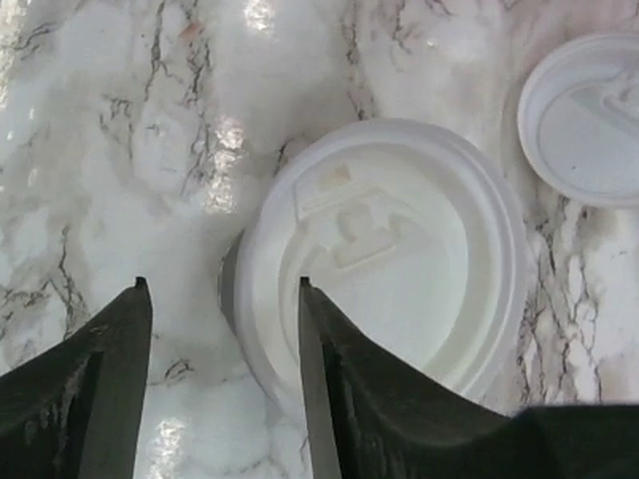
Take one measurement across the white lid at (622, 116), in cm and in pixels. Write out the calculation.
Actual span ≈ 8.9 cm
Opposite edges: (622, 34), (622, 206)
Span in pixels = 206 − 34 = 172 px
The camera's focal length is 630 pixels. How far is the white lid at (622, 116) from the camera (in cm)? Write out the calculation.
Distance = focal length × actual span / span in pixels = 630 × 8.9 / 172 = 32.6 cm
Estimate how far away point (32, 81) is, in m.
0.28
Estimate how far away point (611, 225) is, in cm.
33.5
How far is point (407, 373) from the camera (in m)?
0.09
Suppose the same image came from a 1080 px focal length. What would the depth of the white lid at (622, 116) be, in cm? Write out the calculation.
Distance = focal length × actual span / span in pixels = 1080 × 8.9 / 172 = 55.9 cm
